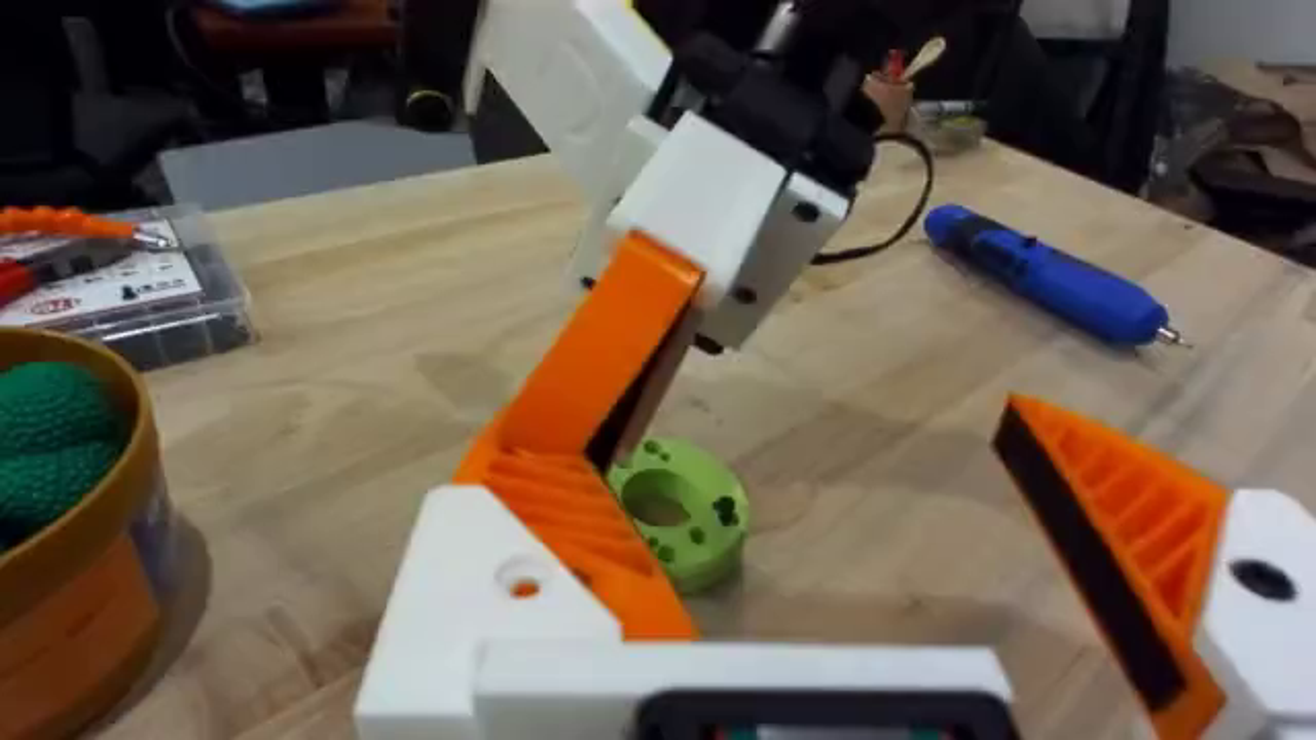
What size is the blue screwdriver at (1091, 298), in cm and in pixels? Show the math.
Physical size ≈ 22.3 cm
Edges: (926, 216), (1184, 344)
Size in the image = √((1184 − 926)² + (344 − 216)²) = 288 px
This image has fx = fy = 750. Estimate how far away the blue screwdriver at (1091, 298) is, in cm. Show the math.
Depth = focal length × physical size / size in the image = 750 × 22.3 / 288 = 58.1 cm
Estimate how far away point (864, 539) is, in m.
0.389
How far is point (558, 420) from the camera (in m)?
0.166
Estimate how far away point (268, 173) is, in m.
1.221
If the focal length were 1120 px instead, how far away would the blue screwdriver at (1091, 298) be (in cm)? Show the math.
Depth = focal length × physical size / size in the image = 1120 × 22.3 / 288 = 86.7 cm
